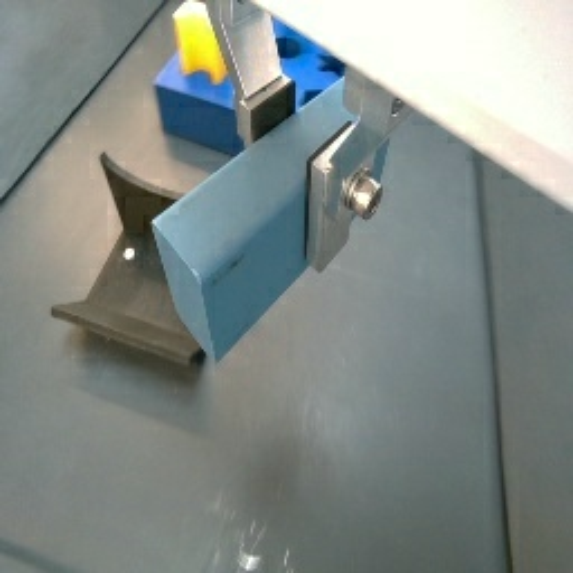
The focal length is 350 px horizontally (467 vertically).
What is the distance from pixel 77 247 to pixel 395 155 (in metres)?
0.371

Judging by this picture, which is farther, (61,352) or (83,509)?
(61,352)

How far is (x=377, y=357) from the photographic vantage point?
311mm

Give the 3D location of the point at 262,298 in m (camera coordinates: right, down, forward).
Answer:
(-0.006, 0.003, 0.127)

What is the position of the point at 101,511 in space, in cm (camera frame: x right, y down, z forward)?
(-12.8, 12.1, 24.8)

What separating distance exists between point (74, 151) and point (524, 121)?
471 millimetres

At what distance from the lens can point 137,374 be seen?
11.60 inches

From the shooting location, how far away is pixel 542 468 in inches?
9.73

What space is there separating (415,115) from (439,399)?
0.311m

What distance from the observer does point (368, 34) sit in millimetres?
66

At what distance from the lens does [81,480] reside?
25.7cm

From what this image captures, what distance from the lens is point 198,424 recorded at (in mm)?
279

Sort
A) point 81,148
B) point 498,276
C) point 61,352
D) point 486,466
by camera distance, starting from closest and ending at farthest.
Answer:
1. point 486,466
2. point 61,352
3. point 498,276
4. point 81,148

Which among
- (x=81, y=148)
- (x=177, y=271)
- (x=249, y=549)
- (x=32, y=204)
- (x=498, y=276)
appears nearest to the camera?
(x=177, y=271)

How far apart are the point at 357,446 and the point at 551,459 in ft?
0.444

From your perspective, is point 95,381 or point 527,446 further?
point 95,381

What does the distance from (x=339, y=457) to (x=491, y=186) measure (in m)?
0.299

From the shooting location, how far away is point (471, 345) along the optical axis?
12.60 inches

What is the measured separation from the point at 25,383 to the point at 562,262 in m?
0.463

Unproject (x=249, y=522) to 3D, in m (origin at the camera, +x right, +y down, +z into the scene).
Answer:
(-0.022, 0.127, 0.249)

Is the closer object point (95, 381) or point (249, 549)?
point (249, 549)

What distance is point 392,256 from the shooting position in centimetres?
36.3

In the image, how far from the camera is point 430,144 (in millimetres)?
449
